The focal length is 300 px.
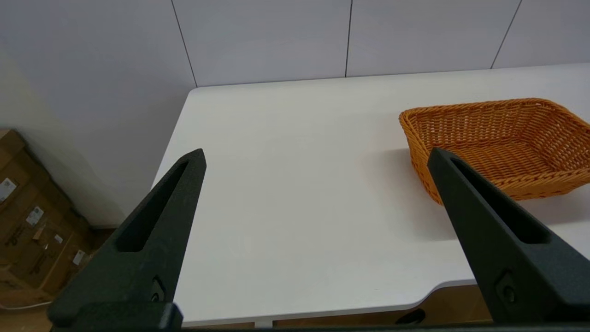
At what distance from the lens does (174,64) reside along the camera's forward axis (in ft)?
2.40

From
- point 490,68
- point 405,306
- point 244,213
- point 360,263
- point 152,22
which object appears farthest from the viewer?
point 490,68

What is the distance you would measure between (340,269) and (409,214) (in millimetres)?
148

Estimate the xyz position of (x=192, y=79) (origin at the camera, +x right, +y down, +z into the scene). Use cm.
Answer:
(-27.5, -23.4, 76.2)

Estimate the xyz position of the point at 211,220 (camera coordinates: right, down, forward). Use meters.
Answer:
(-0.138, 0.079, 0.463)

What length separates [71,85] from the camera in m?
0.76

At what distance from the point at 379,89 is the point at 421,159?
346mm

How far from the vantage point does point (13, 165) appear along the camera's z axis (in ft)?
2.88

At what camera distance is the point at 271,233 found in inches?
17.53

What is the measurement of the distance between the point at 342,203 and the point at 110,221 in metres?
1.08

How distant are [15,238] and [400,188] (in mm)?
1117

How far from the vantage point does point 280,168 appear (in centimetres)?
54.3

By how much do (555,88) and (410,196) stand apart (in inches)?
22.24

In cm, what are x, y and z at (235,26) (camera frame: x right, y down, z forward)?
(-14.6, -33.0, 67.8)

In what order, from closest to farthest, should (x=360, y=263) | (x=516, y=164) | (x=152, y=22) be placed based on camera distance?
(x=360, y=263) < (x=516, y=164) < (x=152, y=22)

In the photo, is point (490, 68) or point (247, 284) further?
point (490, 68)

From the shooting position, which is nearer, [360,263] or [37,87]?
[360,263]

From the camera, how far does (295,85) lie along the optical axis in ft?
2.49

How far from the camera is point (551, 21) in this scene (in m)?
0.72

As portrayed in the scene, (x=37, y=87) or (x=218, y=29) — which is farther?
(x=37, y=87)

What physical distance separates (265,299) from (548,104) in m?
0.57

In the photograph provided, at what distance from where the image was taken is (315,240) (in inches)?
17.11

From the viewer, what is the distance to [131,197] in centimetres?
107.3
